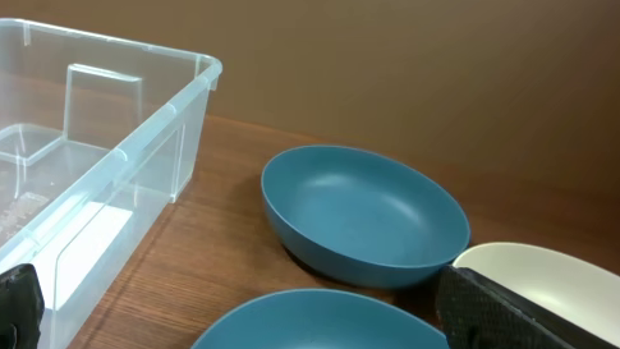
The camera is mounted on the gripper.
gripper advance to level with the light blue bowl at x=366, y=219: 301 mm
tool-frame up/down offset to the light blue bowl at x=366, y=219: Down 200 mm
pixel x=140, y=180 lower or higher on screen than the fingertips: Higher
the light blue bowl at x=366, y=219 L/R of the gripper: Right
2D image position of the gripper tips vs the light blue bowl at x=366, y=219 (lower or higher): Lower
